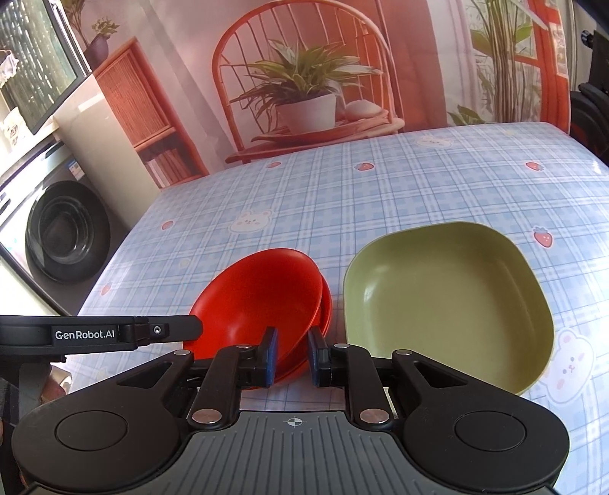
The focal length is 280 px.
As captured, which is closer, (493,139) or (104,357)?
(104,357)

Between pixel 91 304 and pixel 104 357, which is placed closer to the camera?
pixel 104 357

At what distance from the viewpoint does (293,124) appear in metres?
0.626

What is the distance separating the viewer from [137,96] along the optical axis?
0.576m

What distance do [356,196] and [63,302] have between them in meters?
1.411

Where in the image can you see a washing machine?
(57,232)

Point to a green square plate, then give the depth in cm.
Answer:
(449,305), 20.2 cm

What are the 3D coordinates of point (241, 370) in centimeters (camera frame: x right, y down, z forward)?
(-1.6, 3.2, 8.4)

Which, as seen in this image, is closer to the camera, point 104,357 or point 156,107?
point 104,357

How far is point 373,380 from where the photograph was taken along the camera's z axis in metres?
0.071

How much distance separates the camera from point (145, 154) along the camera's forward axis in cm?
71.5

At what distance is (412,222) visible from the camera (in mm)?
294

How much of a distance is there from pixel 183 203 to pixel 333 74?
0.429 meters

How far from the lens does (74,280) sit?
1032 mm

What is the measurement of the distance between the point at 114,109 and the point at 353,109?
66.1 centimetres

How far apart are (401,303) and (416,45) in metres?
0.579

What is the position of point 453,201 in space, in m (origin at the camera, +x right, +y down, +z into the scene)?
(0.190, -0.076, 0.294)

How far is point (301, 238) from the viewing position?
334 millimetres

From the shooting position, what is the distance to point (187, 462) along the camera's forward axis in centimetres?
4.1

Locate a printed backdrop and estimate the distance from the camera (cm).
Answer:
(305, 76), 53.1 cm
